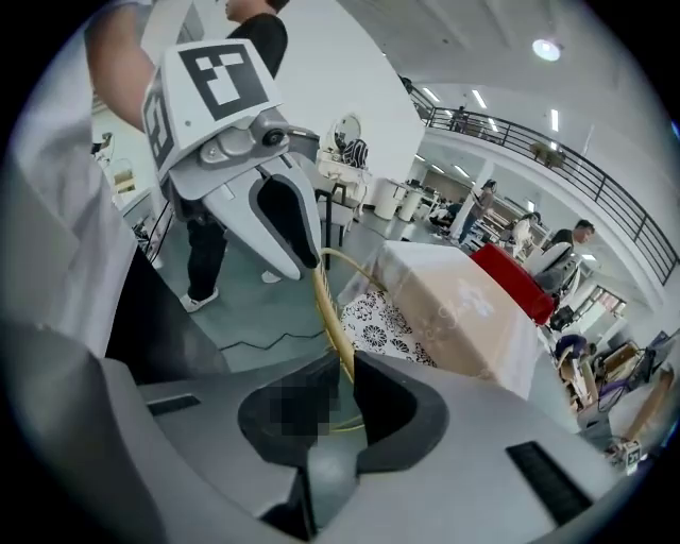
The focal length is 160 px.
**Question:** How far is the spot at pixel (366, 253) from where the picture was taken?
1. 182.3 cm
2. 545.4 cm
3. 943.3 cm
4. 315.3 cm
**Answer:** 1

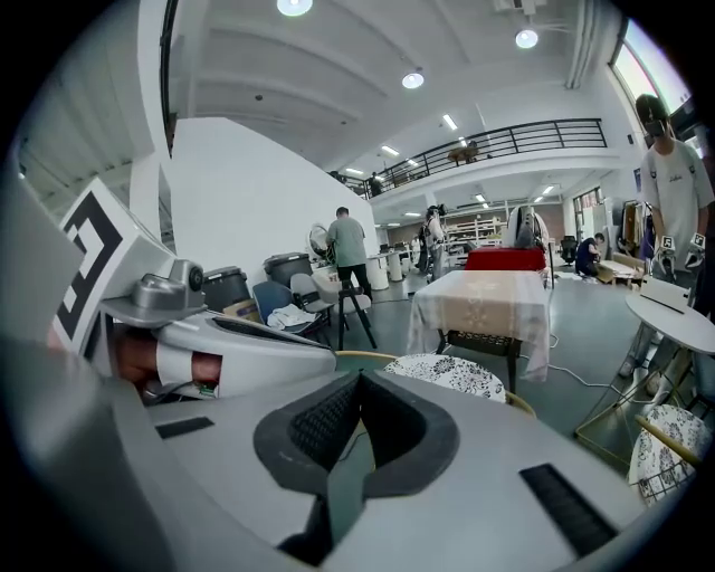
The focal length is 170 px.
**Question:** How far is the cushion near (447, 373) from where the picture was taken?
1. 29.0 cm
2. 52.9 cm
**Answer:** 2

